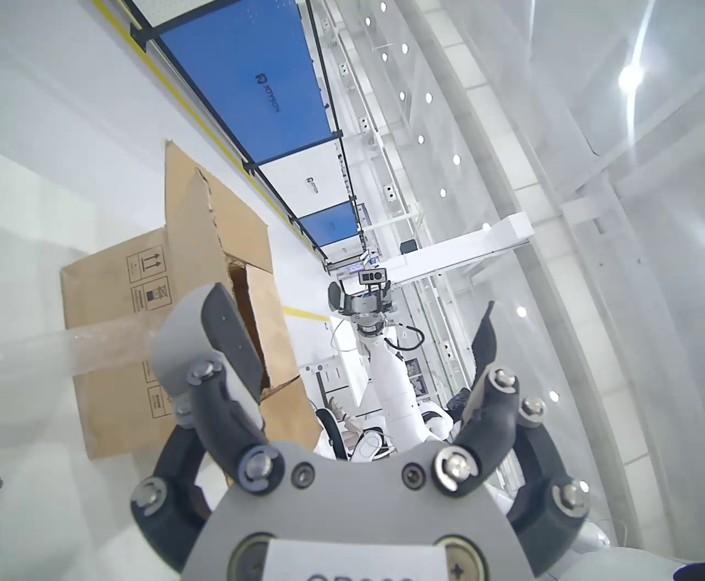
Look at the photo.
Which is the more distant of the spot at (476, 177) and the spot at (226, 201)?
The spot at (476, 177).
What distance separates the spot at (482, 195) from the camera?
About 6.96 m.
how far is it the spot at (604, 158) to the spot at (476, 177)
About 2.81 m.
